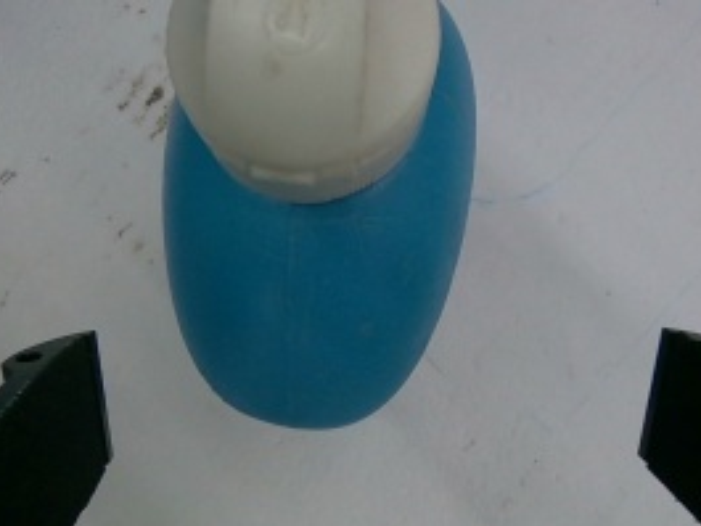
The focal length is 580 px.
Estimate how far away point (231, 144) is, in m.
0.066
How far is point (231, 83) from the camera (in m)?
0.061
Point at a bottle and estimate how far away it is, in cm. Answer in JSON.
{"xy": [321, 151], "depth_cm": 6.5}
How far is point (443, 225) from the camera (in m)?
0.091
